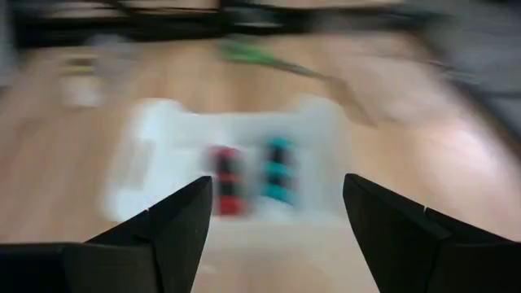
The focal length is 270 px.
- What's the camera depth reading for the white bin near [236, 155]?
- 31.5 cm
- Does the white bin near [236, 155] appear on the left or right relative to the tool tip?
- left
